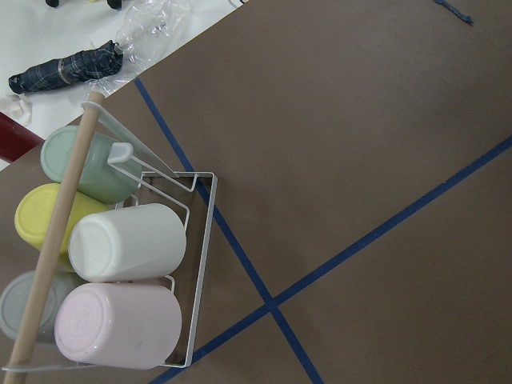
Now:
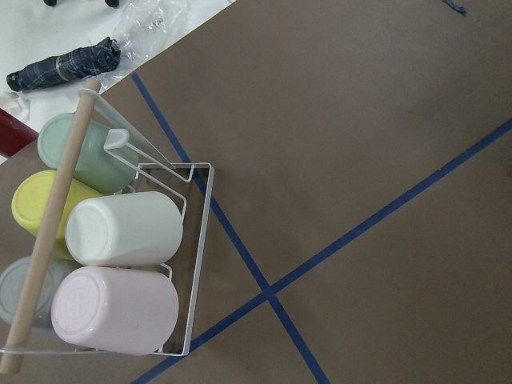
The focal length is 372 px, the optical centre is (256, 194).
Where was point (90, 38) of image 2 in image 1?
[93, 41]
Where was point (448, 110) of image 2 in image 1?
[453, 122]
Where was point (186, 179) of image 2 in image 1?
[189, 189]
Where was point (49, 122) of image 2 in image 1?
[52, 135]
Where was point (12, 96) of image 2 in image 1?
[14, 98]
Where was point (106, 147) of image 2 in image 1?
[110, 161]
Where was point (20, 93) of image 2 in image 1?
[22, 95]
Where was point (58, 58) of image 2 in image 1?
[60, 61]
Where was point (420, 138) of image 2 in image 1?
[425, 150]
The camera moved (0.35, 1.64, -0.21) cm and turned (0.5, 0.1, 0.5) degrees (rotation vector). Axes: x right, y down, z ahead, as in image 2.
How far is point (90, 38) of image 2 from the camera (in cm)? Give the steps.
Match in image 1: (93, 41)
Lens distortion: small
Without the rotation = (93, 41) rotated by (-0.5, -0.1, -0.5) degrees = (91, 46)
Parallax in y = 46 - 38 = 8 px, too small to triangulate
Depth: about 79.0 cm
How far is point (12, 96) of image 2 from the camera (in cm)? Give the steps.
Match in image 1: (14, 98)
Lens distortion: small
Without the rotation = (14, 98) rotated by (-0.5, -0.1, -0.5) degrees = (13, 103)
Parallax in y = 103 - 96 = 7 px, too small to triangulate
Depth: about 76.8 cm
